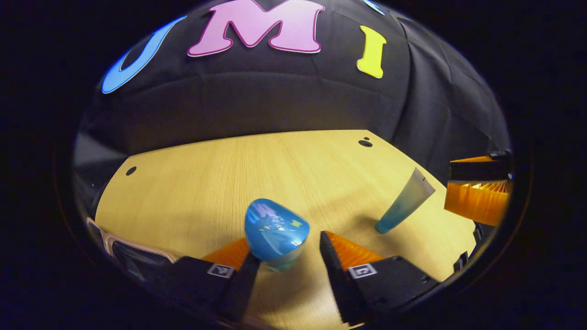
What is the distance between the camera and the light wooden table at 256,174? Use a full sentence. The light wooden table at 256,174 has a depth from the camera of 31.8cm.
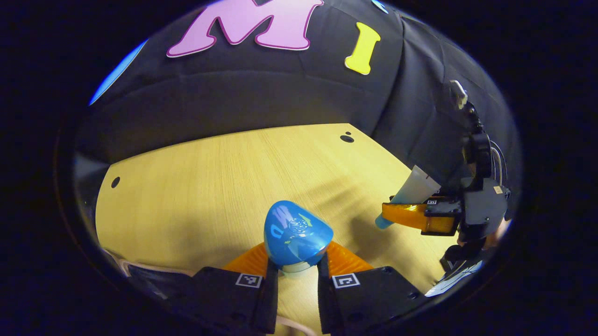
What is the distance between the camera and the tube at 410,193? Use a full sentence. The tube at 410,193 has a depth from the camera of 17.0cm.
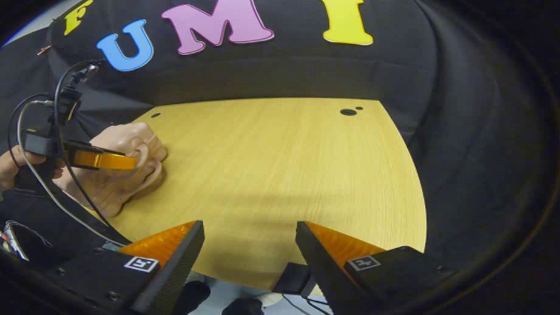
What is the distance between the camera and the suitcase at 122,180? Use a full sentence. The suitcase at 122,180 has a depth from the camera of 29.8cm.
